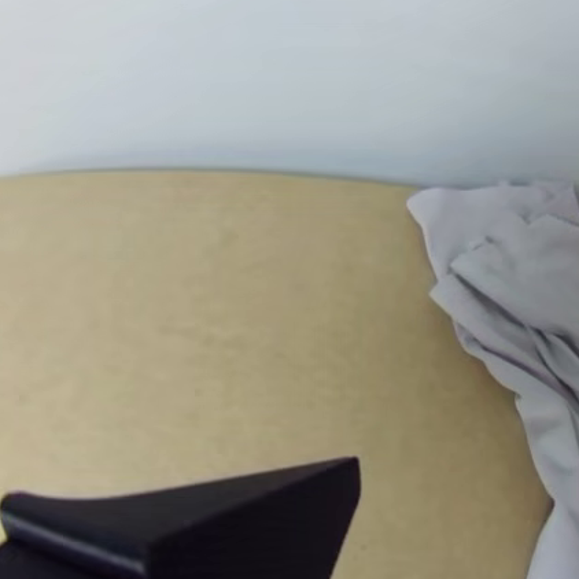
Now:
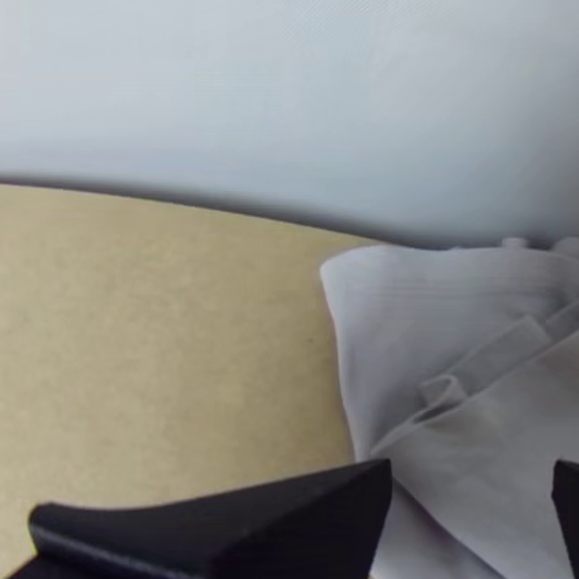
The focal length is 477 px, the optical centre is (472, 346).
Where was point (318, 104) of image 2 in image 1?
[401, 126]
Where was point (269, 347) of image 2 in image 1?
[393, 241]
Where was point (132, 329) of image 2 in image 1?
[317, 237]
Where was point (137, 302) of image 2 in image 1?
[317, 225]
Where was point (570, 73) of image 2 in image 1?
[523, 99]
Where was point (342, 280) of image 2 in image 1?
[424, 210]
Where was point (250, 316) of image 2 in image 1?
[380, 228]
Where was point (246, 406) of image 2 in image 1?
[386, 266]
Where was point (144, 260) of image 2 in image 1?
[315, 206]
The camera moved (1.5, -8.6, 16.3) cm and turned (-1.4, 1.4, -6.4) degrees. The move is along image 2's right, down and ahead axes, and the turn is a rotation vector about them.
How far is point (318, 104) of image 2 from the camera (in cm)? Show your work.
Match in image 1: (401, 126)
Lens distortion: too large to triangulate
Depth ≈ 15.2 cm
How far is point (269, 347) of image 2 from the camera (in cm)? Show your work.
Match in image 1: (393, 241)
Lens distortion: too large to triangulate
Depth ≈ 15.1 cm
